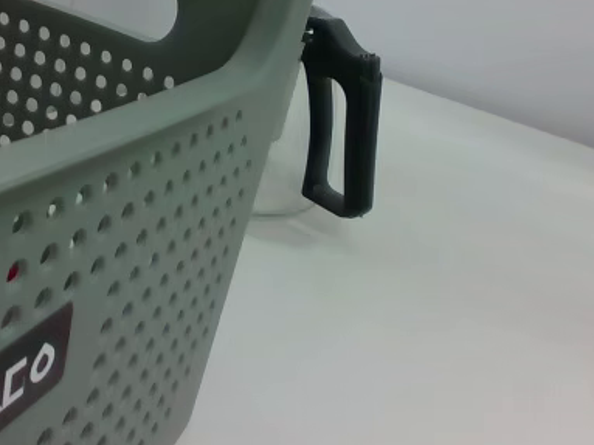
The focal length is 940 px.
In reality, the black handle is 1.5 in wide.
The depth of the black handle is 19.7 in.
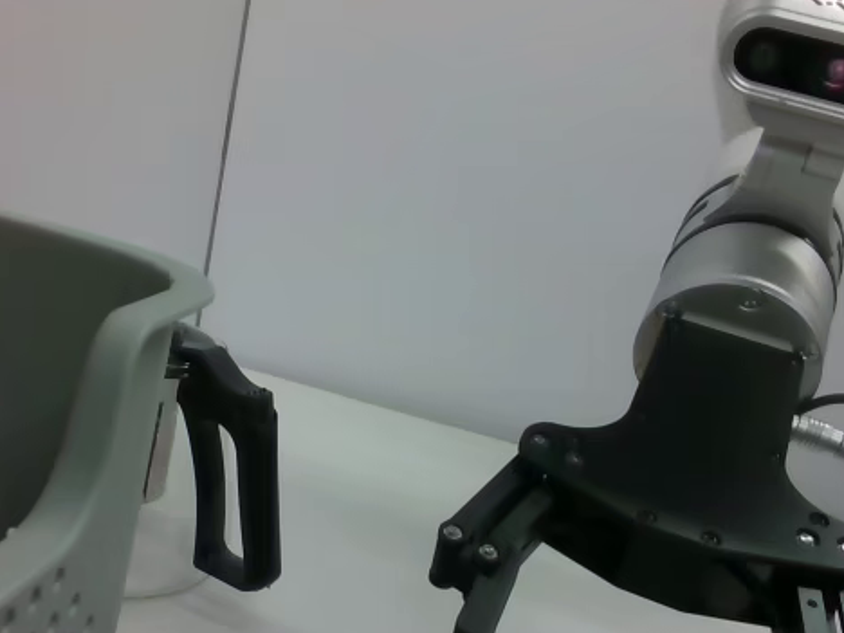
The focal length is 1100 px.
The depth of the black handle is 18.4 in.
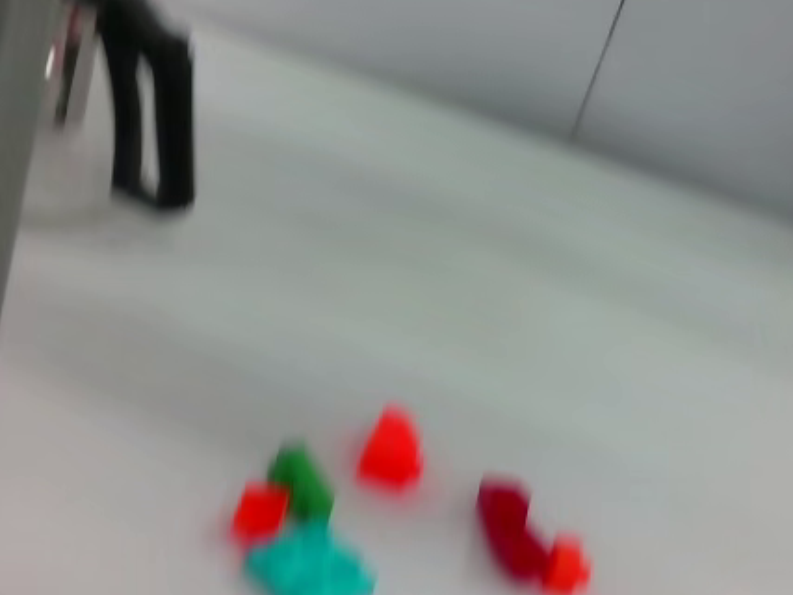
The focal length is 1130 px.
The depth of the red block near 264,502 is 15.1 in.
